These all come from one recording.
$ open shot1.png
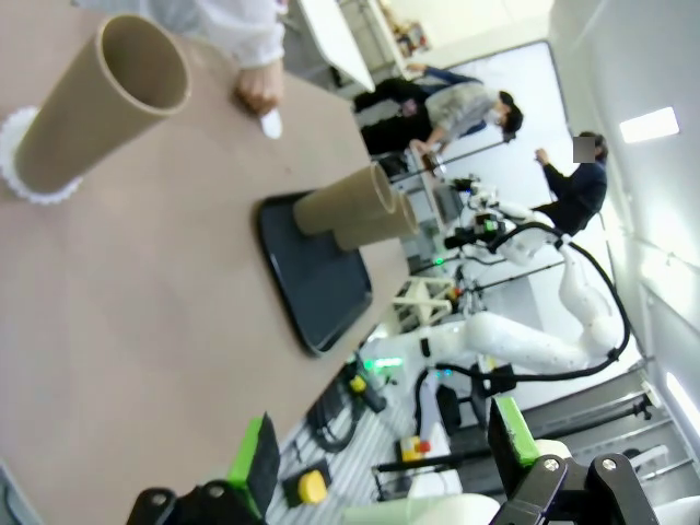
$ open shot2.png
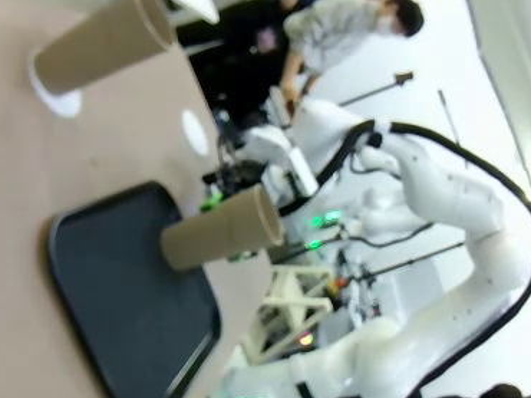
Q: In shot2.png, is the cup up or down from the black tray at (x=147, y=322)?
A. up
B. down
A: A.
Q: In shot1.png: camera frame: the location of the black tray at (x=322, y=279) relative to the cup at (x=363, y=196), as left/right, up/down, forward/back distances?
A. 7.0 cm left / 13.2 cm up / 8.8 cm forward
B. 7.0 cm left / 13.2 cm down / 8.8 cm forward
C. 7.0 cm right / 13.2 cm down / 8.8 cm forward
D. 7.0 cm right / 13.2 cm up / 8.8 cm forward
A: B.
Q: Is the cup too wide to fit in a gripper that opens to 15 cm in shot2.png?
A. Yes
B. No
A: B.
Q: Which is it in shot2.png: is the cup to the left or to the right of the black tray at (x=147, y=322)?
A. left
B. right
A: B.
